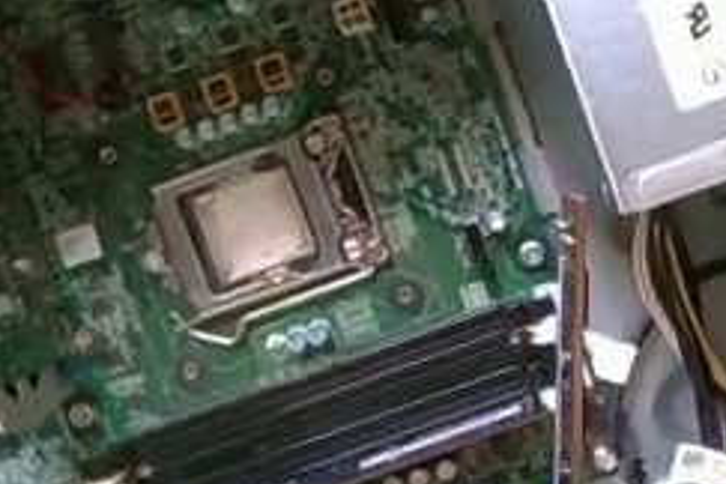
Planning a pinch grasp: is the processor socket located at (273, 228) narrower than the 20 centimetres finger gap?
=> Yes
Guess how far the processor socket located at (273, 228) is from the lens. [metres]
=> 0.380 metres
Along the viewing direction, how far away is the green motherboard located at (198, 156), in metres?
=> 0.382 metres
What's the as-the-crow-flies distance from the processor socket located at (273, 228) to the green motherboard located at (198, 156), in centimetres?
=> 3.4 centimetres
